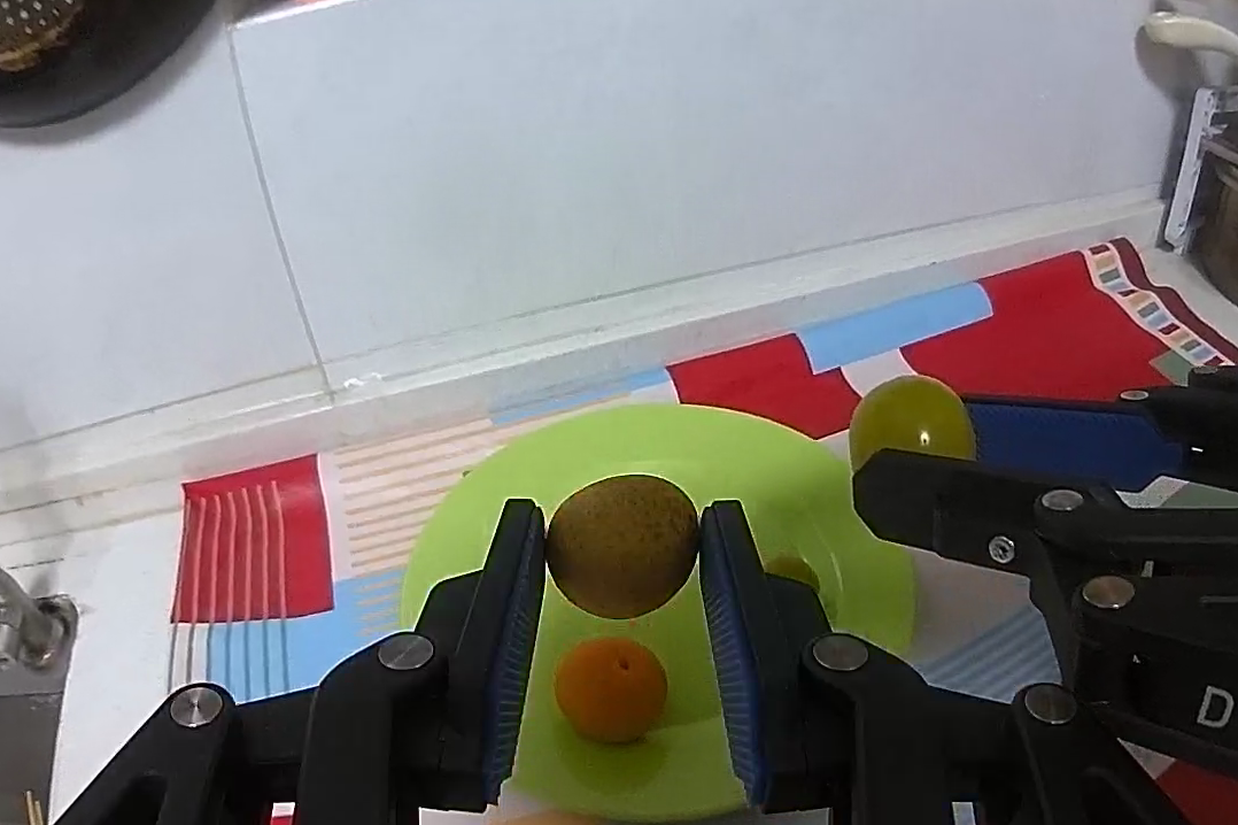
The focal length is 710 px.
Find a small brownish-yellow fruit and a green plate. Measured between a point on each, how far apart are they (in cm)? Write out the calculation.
Small brownish-yellow fruit: at (619, 538), depth ≈ 10.9 cm
Green plate: at (791, 486), depth ≈ 32.7 cm
Gap across the image ≈ 9.0 cm
Depth gap = 32.7 - 10.9 = 21.8 cm
Straight-line distance = √(gap across the image² + depth gap²) = √(9.0² + 21.8²) = 23.6 cm
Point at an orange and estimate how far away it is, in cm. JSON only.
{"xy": [606, 684], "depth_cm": 22.5}
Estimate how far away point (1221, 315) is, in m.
0.437
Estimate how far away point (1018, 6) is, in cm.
37.5
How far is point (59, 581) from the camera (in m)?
0.300
